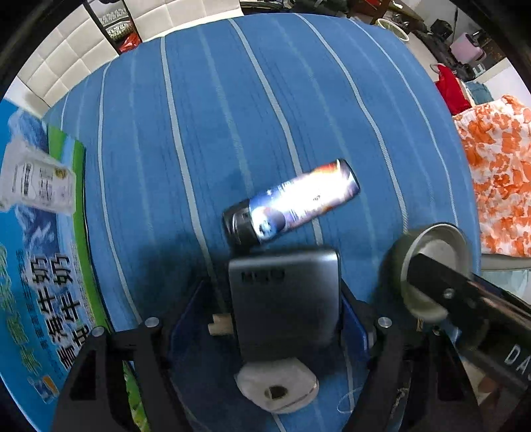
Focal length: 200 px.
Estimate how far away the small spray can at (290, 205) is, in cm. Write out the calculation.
Physical span ≈ 2.6 cm
Edges: (280, 184), (300, 226)
Span in pixels = √((300 - 280)² + (226 - 184)²) = 47 px
Distance = focal length × physical span / span in pixels = 200 × 2.6 / 47 = 11.1 cm
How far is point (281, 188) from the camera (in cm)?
11.0
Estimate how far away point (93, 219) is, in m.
0.11
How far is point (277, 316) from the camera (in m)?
0.09
